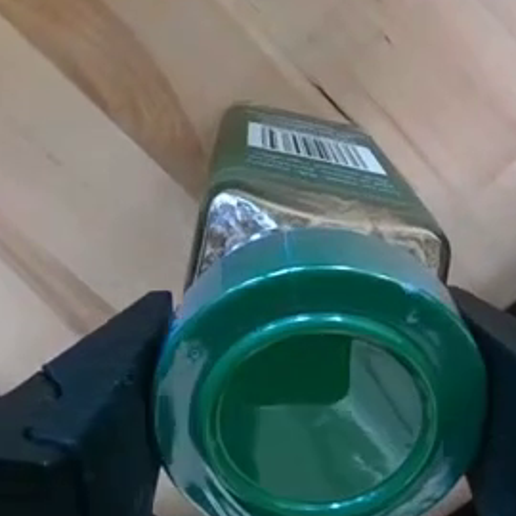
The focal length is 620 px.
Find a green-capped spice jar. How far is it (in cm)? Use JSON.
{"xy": [322, 375], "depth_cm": 8.3}
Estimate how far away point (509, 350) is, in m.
0.078
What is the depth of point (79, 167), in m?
0.184
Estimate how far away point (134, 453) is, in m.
0.078
